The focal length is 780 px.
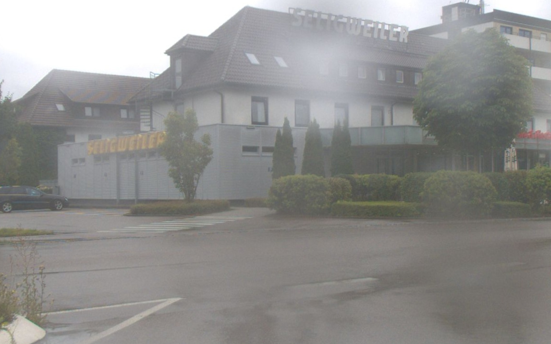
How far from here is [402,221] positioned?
25.4 meters

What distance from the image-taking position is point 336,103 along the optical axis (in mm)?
49089

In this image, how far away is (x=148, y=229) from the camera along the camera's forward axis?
24210 millimetres

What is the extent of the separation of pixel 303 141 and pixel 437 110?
33.1 feet

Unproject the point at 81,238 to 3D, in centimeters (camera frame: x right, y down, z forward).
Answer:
(-535, 174, 2137)

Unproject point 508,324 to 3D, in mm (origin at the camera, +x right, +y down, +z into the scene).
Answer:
(2371, 1479, 7857)

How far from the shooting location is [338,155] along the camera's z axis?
38.9m

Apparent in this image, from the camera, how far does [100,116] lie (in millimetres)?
73487

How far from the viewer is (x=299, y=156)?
4073cm

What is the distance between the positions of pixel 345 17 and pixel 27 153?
2556 cm

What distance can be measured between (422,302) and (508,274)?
2.82 metres

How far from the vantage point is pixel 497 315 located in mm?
8270

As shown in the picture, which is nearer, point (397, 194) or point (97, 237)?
point (97, 237)

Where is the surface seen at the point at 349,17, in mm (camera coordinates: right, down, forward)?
(5205, -10282, 54289)

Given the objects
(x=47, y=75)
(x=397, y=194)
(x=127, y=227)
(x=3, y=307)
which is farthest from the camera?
(x=47, y=75)

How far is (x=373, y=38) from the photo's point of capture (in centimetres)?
5570

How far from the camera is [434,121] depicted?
3312 centimetres

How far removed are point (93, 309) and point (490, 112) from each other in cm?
2530

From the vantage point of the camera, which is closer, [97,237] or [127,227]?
[97,237]

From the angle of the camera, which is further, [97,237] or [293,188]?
[293,188]

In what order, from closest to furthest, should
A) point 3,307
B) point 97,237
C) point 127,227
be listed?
1. point 3,307
2. point 97,237
3. point 127,227

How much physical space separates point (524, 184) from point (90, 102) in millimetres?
50576

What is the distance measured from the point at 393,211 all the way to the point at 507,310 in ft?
64.0
